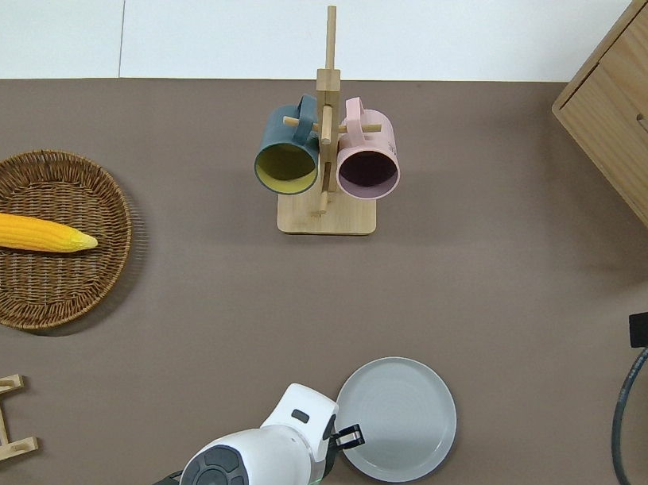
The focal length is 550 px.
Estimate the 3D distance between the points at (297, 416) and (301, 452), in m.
0.048
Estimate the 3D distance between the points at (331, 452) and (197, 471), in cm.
21.9
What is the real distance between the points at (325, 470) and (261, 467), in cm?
17.6
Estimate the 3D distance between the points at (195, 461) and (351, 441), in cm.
27.6
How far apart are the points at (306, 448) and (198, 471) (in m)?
0.138
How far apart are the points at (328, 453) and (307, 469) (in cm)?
8.3
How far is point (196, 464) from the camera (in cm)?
50.5
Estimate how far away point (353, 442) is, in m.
0.738
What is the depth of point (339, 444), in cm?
71.1
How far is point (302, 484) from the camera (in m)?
0.590
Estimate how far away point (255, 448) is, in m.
0.521
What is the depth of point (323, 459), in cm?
63.4
